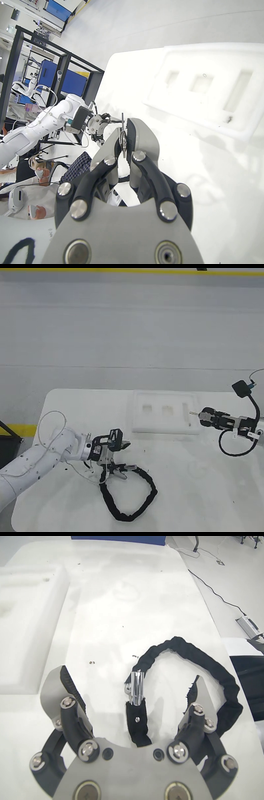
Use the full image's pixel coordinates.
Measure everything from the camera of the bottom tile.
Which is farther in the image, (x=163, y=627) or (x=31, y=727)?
(x=163, y=627)

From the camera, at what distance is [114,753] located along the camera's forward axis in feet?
0.189

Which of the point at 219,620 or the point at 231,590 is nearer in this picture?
the point at 219,620

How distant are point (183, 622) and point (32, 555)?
534 millimetres

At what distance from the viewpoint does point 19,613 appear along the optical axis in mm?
212

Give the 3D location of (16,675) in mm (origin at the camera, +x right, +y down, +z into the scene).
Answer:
(-155, 9, 154)

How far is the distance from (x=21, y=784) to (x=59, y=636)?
0.236 m

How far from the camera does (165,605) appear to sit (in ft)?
1.000

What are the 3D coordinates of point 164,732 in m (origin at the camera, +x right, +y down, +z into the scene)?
(0.049, 0.098, 0.177)

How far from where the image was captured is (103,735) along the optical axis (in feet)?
0.554

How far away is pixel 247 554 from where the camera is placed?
2.204 meters

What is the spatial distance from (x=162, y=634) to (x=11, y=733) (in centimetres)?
30.8

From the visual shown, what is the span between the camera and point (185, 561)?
1664mm

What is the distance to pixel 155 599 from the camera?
31.0cm

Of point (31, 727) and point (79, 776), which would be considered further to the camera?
point (31, 727)

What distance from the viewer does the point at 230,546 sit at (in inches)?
88.29

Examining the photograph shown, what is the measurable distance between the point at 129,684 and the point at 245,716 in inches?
8.49
